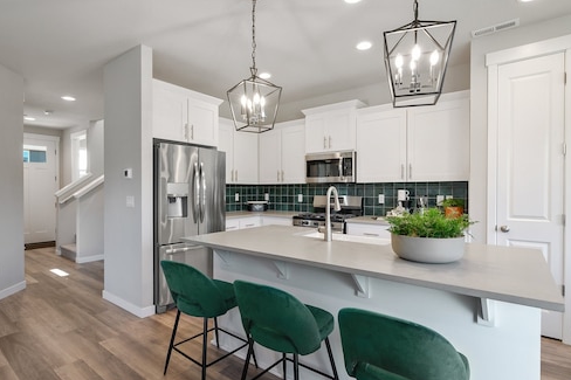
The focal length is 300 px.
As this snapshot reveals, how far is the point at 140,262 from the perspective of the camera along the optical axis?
3078 millimetres

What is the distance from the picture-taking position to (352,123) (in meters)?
4.15

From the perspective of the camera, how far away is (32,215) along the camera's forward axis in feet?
22.2

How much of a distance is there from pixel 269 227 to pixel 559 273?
254cm

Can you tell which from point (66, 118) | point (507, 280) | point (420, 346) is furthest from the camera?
point (66, 118)

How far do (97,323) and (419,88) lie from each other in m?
3.44

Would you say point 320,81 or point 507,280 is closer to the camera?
point 507,280

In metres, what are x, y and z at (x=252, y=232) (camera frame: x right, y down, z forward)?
(-0.28, 0.35, 2.52)

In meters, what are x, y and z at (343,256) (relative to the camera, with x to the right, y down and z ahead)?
(0.31, 0.37, 1.67)

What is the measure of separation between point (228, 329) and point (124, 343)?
3.10 feet

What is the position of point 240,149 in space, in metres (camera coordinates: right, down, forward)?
(-0.76, -0.68, 5.01)

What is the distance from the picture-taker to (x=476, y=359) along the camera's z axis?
1.42m

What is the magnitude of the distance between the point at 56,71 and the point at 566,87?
5.37 meters

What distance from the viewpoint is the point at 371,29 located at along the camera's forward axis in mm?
2866

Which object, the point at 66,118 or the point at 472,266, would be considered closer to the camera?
the point at 472,266

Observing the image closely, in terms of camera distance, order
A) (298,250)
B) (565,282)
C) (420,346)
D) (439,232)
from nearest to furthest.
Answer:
(420,346), (439,232), (298,250), (565,282)

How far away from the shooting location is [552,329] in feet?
8.95

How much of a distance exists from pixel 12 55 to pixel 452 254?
4.58m

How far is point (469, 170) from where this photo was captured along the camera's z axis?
10.5 feet

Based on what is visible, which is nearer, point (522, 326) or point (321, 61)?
point (522, 326)

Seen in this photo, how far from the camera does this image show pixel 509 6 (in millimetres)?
2530

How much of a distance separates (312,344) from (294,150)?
3626mm

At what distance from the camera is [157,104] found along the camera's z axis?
326cm
